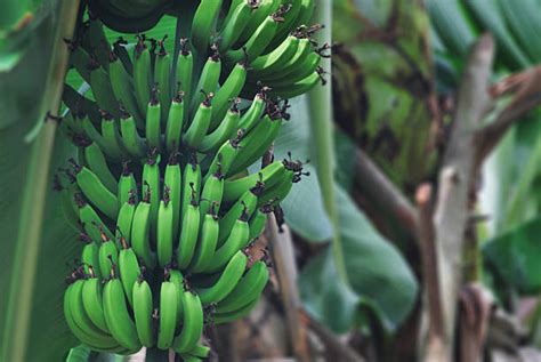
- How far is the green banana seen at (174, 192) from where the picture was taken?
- From the viewpoint of this photo, the green banana seen at (174, 192) is 2.18m away.
